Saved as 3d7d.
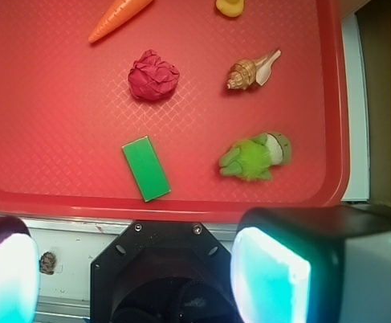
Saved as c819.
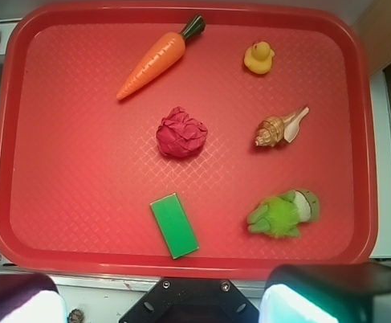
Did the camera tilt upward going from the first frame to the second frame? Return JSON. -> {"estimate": "yes"}
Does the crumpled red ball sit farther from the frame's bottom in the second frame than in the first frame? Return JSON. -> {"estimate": "no"}
